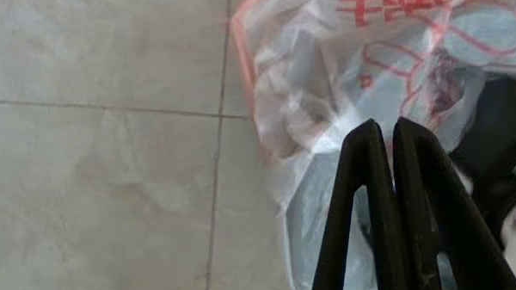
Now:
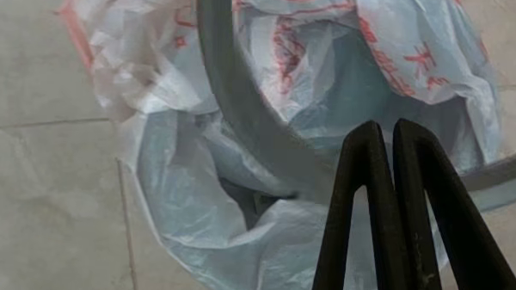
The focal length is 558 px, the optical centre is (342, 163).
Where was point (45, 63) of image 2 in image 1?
[165, 49]
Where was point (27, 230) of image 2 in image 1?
[114, 214]
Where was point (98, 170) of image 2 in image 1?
[195, 166]
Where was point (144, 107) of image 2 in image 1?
[313, 147]
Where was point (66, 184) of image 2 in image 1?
[162, 175]
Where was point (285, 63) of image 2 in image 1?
[435, 101]
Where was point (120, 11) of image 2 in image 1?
[295, 31]
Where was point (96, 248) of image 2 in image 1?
[178, 243]
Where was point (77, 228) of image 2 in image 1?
[164, 221]
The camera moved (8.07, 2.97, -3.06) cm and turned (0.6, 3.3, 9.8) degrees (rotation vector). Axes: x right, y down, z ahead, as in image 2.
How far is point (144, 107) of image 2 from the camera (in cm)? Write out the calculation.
Same point in image 1: (313, 147)
Lens distortion: small
With the camera's turn undone = (313, 147) rotated by (-0.6, -3.3, -9.8) degrees = (279, 161)
Disparity in x = 279 - 144 = 135 px
Pixels from centre = 279 - 342 = -63 px
Depth = (focal length * move right - pixels from centre * move ahead) / disparity = (558 * 8.07 - (-63) * (-3.06)) / 135 = (4503.06 - 192.78) / 135 = 4310.28 / 135 = 31.9 cm
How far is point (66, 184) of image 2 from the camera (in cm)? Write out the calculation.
Same point in image 1: (162, 175)
Lens distortion: small
With the camera's turn undone = (162, 175) rotated by (-0.6, -3.3, -9.8) degrees = (131, 215)
Disparity in x = 131 - 66 = 65 px
Pixels from centre = 131 - 342 = -211 px
Depth = (focal length * move right - pixels from centre * move ahead) / disparity = (558 * 8.07 - (-211) * (-3.06)) / 65 = (4503.06 - 645.66) / 65 = 3857.4 / 65 = 59.3 cm
